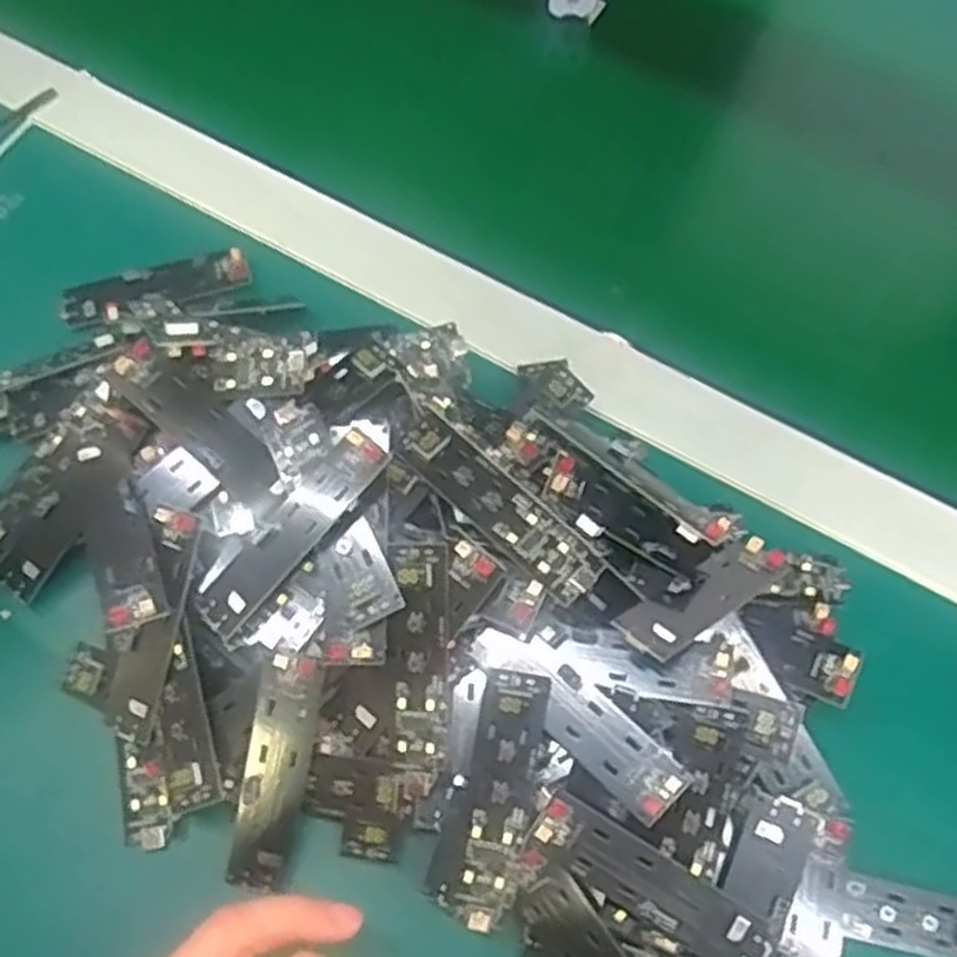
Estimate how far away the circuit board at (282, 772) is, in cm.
35.0
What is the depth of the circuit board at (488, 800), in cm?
33.1
